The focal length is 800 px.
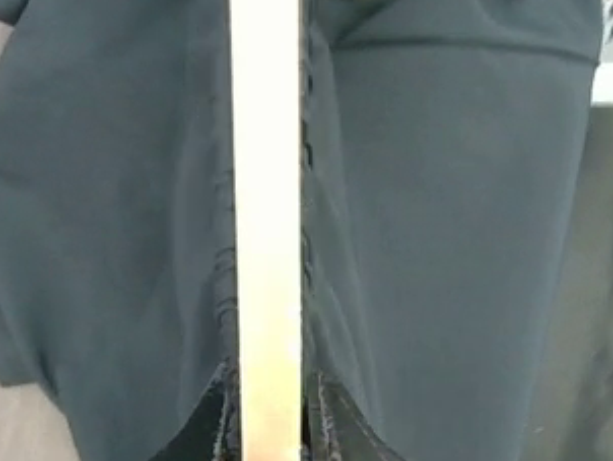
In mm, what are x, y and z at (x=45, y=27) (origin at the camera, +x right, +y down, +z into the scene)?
(-99, -76, 306)

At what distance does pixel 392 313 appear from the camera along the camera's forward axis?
0.789 ft

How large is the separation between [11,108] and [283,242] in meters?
0.225

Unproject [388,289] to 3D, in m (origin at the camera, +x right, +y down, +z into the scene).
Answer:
(0.025, 0.018, 0.243)

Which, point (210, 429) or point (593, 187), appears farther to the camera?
point (593, 187)

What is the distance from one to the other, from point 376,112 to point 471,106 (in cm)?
2.9

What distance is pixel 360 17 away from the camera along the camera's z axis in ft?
0.804

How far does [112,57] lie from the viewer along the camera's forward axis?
294mm

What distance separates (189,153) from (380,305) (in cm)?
8.0

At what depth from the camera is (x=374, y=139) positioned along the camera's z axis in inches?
9.69

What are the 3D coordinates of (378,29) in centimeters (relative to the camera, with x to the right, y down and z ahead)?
(2.2, -6.0, 24.5)

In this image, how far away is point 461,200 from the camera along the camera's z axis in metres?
0.247

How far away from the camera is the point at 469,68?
0.245 metres

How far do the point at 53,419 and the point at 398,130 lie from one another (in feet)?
0.822

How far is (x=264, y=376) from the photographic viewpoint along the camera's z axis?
9.4cm

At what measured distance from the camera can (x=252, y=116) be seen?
9.1 cm

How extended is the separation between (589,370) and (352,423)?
297 millimetres

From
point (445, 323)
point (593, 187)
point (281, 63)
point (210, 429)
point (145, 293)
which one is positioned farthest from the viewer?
point (593, 187)

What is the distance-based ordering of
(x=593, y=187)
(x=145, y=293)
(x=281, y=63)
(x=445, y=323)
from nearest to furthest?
(x=281, y=63) < (x=445, y=323) < (x=145, y=293) < (x=593, y=187)

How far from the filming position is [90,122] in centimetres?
28.4

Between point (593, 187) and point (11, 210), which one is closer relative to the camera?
point (11, 210)

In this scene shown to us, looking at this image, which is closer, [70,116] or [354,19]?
[354,19]
